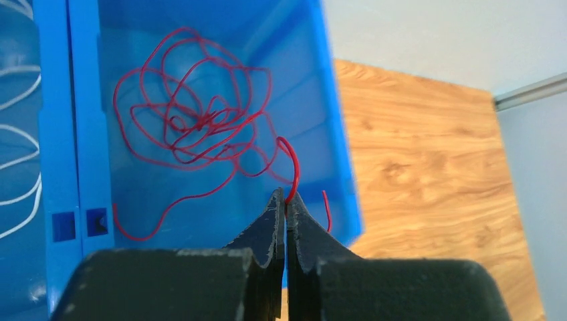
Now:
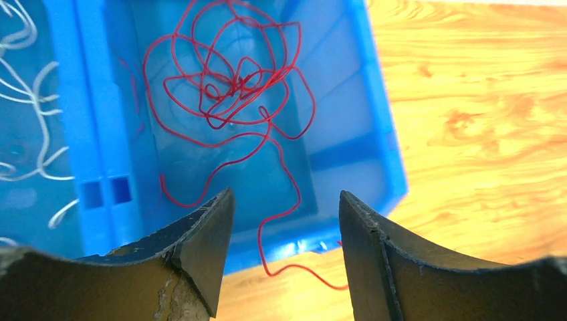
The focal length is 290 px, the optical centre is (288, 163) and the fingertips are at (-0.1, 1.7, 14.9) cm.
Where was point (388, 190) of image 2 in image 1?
[346, 230]
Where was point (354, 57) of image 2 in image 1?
[321, 110]
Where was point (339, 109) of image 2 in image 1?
[302, 153]
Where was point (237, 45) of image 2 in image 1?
[204, 81]
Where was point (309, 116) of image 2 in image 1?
[271, 156]
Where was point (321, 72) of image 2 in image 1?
[287, 118]
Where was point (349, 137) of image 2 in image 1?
[310, 179]
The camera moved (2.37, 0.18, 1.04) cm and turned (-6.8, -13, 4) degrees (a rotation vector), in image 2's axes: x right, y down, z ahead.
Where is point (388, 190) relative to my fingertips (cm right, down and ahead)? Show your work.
Match in image 1: (346, 230)
Lens distortion: small
With the camera's turn undone = (346, 230) rotated by (6.8, 13, -4) degrees = (421, 191)
Parallax in x = 421 - 388 = 33 px
Pixels from centre = 421 - 288 = 133 px
Depth = (focal length * move right - pixels from centre * move ahead) / parallax = (290 * 2.37 - 133 * 1.04) / 33 = (687.3 - 138.32) / 33 = 548.98 / 33 = 16.6 cm
Right of the camera = (x - centre x) * depth / focal length = (388 - 288) * 16.6 / 290 = 5.7 cm
Down from the camera = (y - centre y) * depth / focal length = (190 - 163) * 16.6 / 290 = 1.5 cm
From the fingertips = (right, down, depth) - fingertips = (5.7, 1.5, 16.6) - (-0.1, 1.7, 14.9) = (5.8, -0.2, 1.7) cm
Between the fingers? no
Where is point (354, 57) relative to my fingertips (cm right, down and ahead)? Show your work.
Match in image 1: (321, 110)
Lens distortion: small
With the camera's turn undone = (321, 110) rotated by (6.8, 13, -4) degrees = (387, 65)
Parallax in x = 387 - 354 = 33 px
Pixels from centre = 387 - 288 = 99 px
Depth = (focal length * move right - pixels from centre * move ahead) / parallax = (290 * 2.37 - 99 * 1.04) / 33 = (687.3 - 102.96) / 33 = 584.34 / 33 = 17.7 cm
Right of the camera = (x - centre x) * depth / focal length = (354 - 288) * 17.7 / 290 = 4.0 cm
Down from the camera = (y - centre y) * depth / focal length = (57 - 163) * 17.7 / 290 = -6.5 cm
From the fingertips = (right, down, depth) - fingertips = (4.0, -6.5, 17.7) - (-0.1, 1.7, 14.9) = (4.1, -8.2, 2.8) cm
Between the fingers? no
